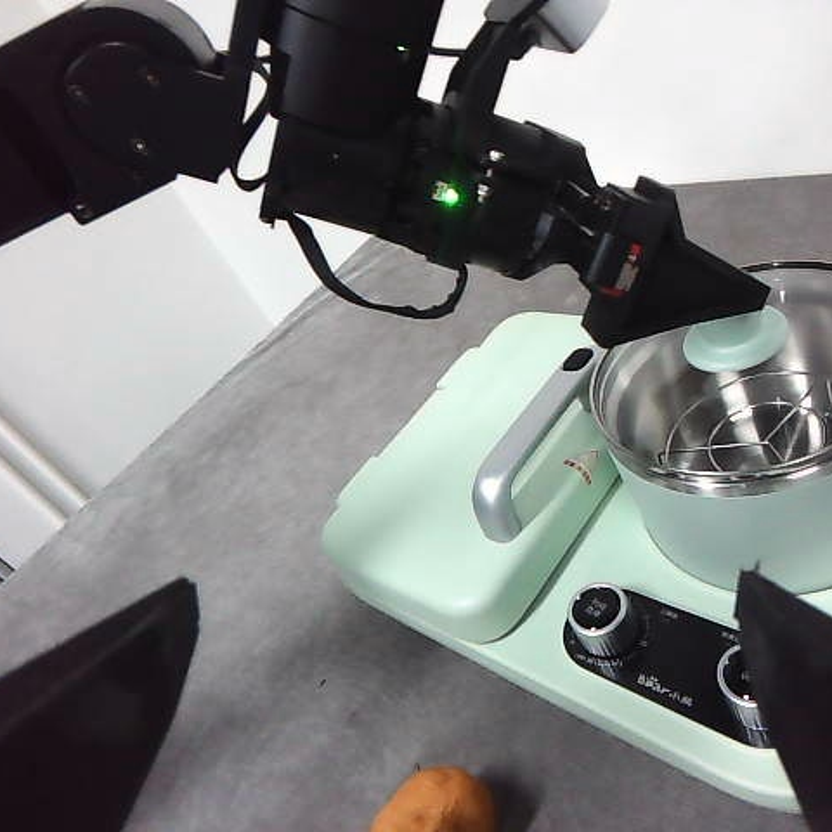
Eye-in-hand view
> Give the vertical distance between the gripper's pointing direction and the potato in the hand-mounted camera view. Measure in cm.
Approximately 25.7cm down.
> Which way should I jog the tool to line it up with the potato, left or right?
The answer is left.
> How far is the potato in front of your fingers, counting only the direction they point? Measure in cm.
Still 19.9cm.
